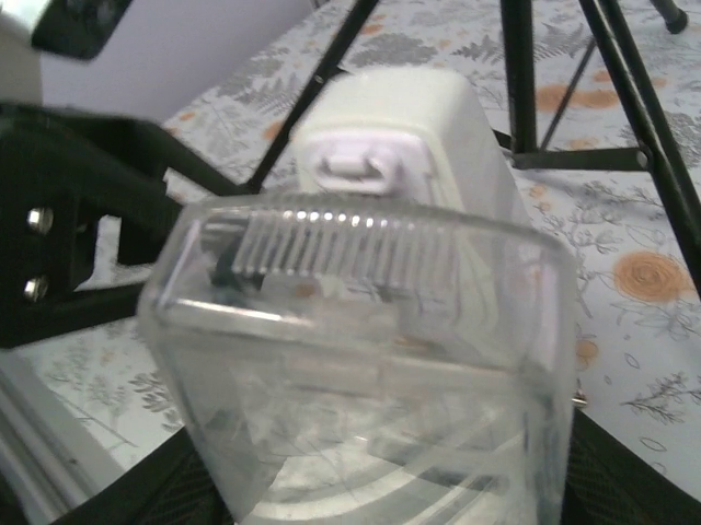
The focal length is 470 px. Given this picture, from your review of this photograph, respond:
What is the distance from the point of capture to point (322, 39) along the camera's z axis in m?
0.68

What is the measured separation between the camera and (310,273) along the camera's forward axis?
0.199 ft

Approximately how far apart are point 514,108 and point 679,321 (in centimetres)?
16.7

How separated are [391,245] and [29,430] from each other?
394mm

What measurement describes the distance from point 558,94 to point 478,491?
1.446 feet

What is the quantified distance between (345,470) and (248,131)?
0.54 metres

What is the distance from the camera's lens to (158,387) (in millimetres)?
338

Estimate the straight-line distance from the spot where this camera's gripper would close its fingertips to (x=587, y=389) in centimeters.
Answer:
19.0

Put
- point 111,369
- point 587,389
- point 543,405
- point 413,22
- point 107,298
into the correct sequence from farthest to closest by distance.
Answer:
point 413,22, point 111,369, point 587,389, point 107,298, point 543,405

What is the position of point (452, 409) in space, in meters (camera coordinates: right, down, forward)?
(0.013, 0.019, 0.061)

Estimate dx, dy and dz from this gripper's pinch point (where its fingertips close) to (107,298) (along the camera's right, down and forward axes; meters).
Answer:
(-0.086, -0.023, 0.060)

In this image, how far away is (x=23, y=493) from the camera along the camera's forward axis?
315 millimetres

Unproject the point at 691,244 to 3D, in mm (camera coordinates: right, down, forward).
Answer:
(139, -7, 180)

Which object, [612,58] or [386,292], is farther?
[612,58]

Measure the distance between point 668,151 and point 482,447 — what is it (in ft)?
0.58

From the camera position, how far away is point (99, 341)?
38.9 centimetres

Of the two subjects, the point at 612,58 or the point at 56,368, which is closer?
the point at 612,58

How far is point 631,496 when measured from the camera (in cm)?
5.8

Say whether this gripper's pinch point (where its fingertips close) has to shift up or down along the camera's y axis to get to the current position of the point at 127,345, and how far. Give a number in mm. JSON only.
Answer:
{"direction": "down", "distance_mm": 29}

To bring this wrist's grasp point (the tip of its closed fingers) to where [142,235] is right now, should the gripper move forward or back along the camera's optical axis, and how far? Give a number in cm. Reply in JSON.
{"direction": "forward", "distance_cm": 12.4}

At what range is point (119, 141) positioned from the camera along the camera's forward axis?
0.20 m

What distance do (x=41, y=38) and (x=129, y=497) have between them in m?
0.15

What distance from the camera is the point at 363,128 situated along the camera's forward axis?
9.9 centimetres

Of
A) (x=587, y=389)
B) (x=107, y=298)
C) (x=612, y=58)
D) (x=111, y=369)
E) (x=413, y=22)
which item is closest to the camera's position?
(x=107, y=298)

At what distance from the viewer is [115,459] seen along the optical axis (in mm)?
308

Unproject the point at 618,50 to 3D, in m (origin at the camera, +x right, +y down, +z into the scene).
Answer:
(0.112, -0.089, 0.188)

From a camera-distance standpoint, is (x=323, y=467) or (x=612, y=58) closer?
(x=323, y=467)
